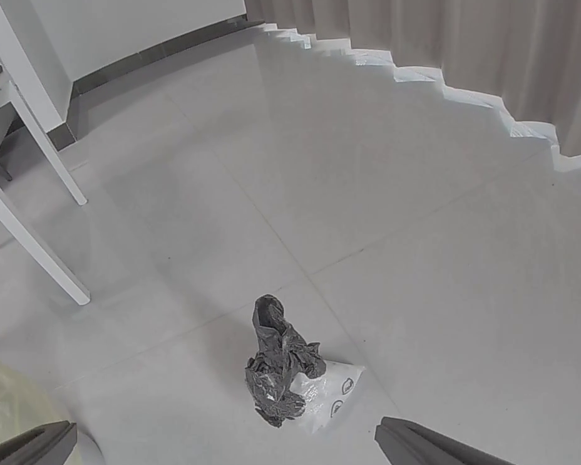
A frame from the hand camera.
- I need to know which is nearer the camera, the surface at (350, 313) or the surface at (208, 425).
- the surface at (208, 425)
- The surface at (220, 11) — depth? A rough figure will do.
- 178 centimetres
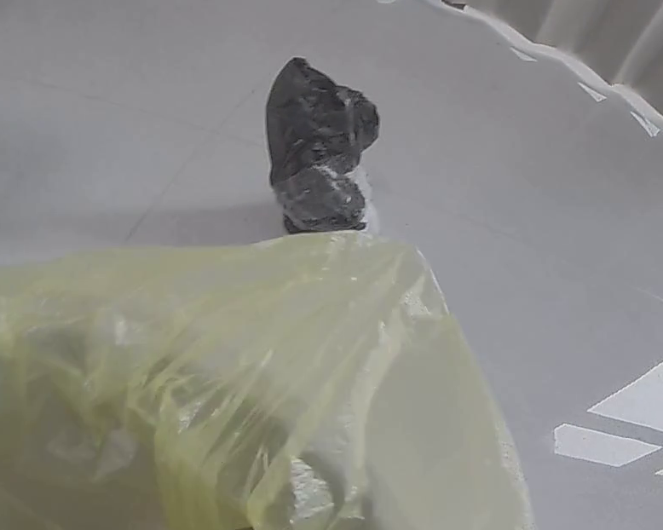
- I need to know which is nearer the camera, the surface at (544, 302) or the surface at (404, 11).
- the surface at (544, 302)
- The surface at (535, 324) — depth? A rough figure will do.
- 49 centimetres
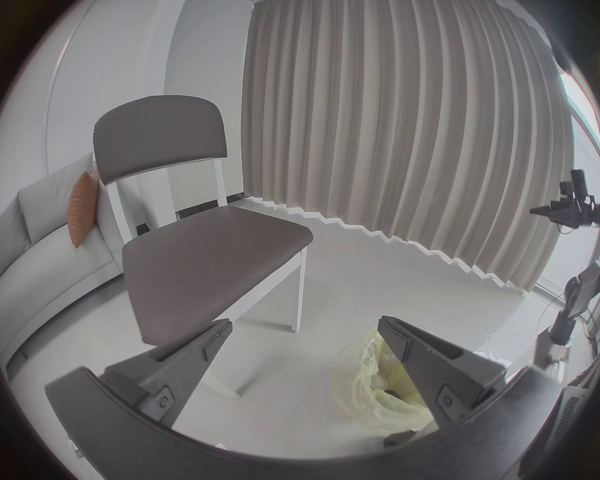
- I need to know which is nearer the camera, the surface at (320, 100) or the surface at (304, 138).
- the surface at (320, 100)
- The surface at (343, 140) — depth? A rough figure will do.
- 136 centimetres
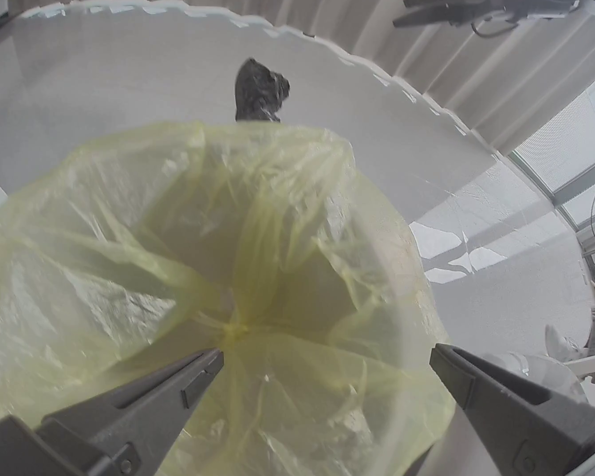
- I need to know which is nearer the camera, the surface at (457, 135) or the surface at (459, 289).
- the surface at (459, 289)
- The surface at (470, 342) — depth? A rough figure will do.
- 46 centimetres
